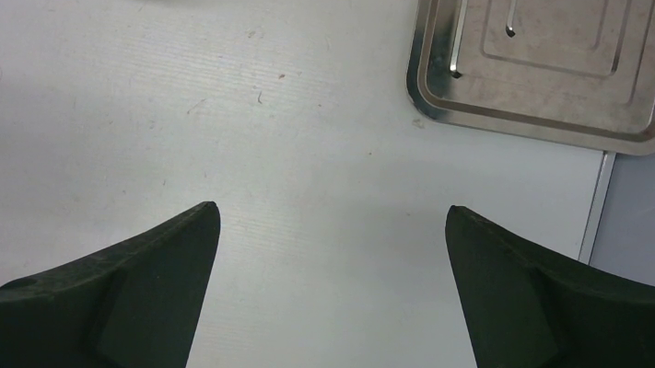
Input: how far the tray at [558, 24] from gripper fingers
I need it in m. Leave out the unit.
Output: 0.333
